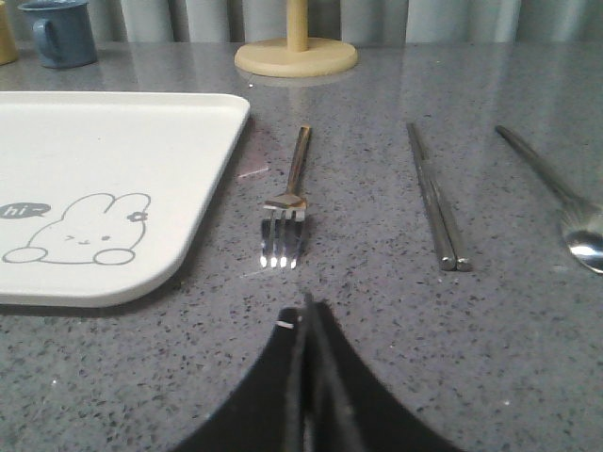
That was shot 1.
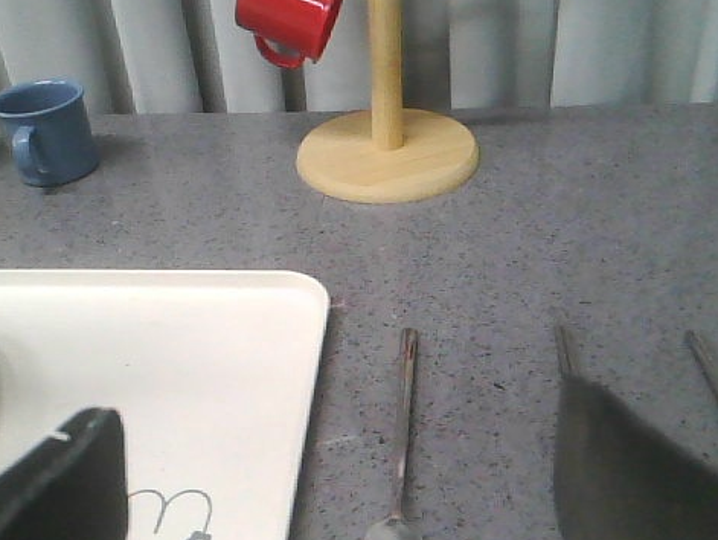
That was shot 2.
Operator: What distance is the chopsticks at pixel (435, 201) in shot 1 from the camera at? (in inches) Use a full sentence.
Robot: From where the picture was taken, the chopsticks at pixel (435, 201) in shot 1 is about 10.8 inches away.
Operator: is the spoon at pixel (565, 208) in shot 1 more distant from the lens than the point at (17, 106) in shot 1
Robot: No.
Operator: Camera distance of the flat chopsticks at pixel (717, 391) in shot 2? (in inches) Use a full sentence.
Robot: The distance between the camera and the flat chopsticks at pixel (717, 391) in shot 2 comes out to 15.4 inches.
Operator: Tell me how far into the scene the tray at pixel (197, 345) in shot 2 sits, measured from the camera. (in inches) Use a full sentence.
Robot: The image puts the tray at pixel (197, 345) in shot 2 at a depth of 17.1 inches.
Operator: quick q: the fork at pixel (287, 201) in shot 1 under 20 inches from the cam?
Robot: Yes.
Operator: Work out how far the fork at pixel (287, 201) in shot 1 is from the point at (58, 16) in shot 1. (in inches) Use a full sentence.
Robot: The fork at pixel (287, 201) in shot 1 and the point at (58, 16) in shot 1 are 17.3 inches apart.
